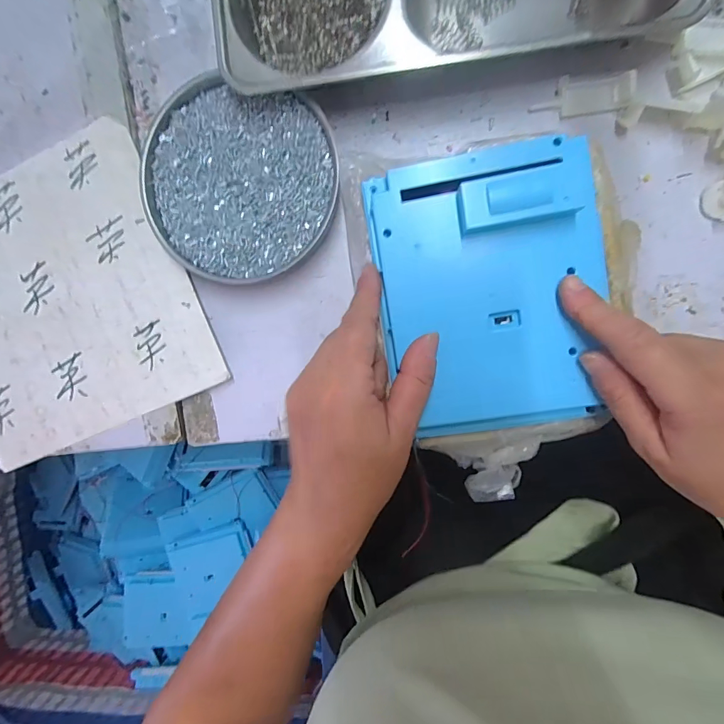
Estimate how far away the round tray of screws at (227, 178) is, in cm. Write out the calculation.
Edges: (216, 72), (216, 282)
Physical span ~ 14.7 cm
Span in pixels = 282 - 72 = 210 px
Focal length ~ 410 px
Distance from the camera = focal length * physical span / span in pixels = 410 * 14.7 / 210 = 28.7 cm
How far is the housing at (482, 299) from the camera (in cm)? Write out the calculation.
Edges: (472, 151), (515, 428)
Physical span ~ 15.8 cm
Span in pixels = sqrt((515 - 472)**2 + (428 - 151)**2) = 280 px
Distance from the camera = focal length * physical span / span in pixels = 410 * 15.8 / 280 = 23.1 cm
